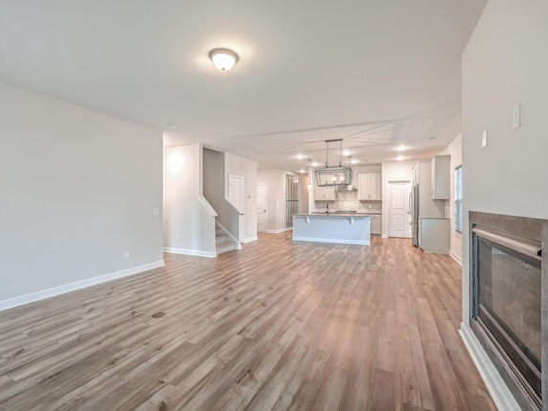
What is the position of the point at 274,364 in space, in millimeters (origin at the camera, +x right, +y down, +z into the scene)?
(-4, 1268, 2026)

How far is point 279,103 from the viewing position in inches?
150

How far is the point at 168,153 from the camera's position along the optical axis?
659 centimetres

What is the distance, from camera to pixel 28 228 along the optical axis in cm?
331

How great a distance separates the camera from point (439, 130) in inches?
207

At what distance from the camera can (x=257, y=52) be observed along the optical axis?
8.34 ft

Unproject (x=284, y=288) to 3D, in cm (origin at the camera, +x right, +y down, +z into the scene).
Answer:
(15, 125, 384)

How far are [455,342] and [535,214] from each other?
1.67m

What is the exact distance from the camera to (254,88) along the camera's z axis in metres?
3.30

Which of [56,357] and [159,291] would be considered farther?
[159,291]

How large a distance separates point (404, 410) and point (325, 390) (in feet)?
1.58

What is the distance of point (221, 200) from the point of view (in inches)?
290

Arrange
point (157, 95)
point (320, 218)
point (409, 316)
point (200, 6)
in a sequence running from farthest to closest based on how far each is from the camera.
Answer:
point (320, 218) → point (157, 95) → point (409, 316) → point (200, 6)

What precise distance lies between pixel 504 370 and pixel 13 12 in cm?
432

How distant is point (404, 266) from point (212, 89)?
15.8ft

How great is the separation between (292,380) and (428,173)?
701 cm

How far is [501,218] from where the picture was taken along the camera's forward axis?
5.49 ft

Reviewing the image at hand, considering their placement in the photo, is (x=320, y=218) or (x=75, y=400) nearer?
(x=75, y=400)

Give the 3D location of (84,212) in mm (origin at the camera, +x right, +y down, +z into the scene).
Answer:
(-3011, 106, 3941)

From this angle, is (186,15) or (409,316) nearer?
(186,15)

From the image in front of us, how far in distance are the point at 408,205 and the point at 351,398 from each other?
8622mm

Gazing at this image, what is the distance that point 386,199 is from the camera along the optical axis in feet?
30.5

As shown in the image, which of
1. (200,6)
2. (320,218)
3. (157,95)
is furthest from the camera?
(320,218)
